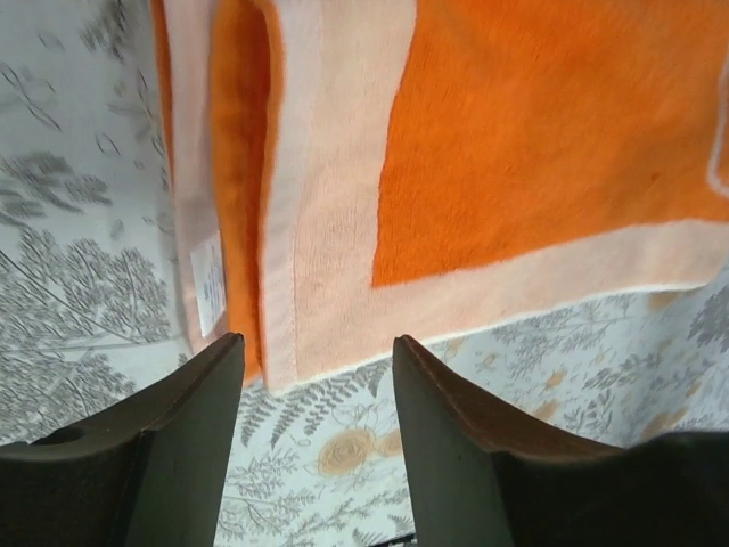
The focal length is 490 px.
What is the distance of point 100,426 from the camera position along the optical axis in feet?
0.247

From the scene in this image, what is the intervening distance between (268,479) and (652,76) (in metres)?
0.286

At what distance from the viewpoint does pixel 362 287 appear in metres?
0.217

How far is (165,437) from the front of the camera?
74 millimetres

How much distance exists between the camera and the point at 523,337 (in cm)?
34.5

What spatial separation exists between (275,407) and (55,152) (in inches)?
6.45

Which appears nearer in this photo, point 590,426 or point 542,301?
point 542,301

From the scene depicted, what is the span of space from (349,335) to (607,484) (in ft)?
0.622

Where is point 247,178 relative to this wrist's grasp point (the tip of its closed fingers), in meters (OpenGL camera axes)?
(-0.027, 0.055, -0.023)

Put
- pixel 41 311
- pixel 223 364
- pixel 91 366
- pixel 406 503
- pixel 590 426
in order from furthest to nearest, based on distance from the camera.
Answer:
pixel 590 426 > pixel 406 503 > pixel 91 366 > pixel 41 311 > pixel 223 364

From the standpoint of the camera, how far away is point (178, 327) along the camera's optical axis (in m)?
0.208

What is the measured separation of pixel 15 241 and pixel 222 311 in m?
0.082

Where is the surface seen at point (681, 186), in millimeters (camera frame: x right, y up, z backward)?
(181, 50, -295)

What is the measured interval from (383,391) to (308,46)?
211mm

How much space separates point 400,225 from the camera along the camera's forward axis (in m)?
0.208

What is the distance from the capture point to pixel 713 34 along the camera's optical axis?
231 mm

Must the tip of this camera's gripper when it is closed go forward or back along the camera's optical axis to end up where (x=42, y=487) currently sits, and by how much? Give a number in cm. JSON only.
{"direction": "back", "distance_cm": 10.4}

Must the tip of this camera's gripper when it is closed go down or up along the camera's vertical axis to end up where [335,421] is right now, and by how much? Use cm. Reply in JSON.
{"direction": "down", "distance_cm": 6.7}

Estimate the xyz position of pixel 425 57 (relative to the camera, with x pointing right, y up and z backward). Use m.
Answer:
(0.020, 0.073, -0.167)

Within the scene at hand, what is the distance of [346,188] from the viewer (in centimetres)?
18.3

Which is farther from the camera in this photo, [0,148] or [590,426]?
[590,426]

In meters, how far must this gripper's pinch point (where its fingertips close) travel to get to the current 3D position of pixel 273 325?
0.062

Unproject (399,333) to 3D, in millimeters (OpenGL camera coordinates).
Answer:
(16, -29, -244)

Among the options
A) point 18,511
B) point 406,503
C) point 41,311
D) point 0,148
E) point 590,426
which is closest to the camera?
point 18,511

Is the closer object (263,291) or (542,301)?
(263,291)

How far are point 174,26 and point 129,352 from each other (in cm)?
13.1

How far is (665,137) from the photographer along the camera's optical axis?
261 mm
